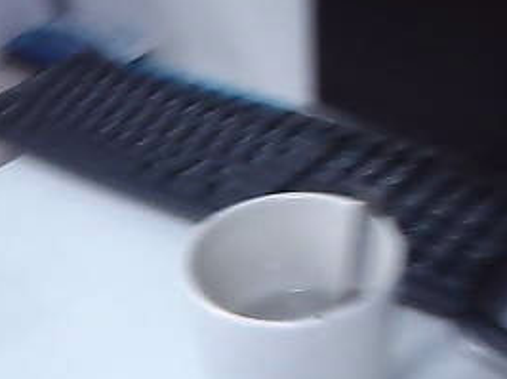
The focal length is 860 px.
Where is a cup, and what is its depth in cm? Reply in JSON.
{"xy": [292, 341], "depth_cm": 30.5}
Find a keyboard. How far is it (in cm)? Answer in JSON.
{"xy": [193, 149], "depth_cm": 58.7}
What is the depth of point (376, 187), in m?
0.53
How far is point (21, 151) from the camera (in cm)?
63.4
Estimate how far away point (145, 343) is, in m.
0.48
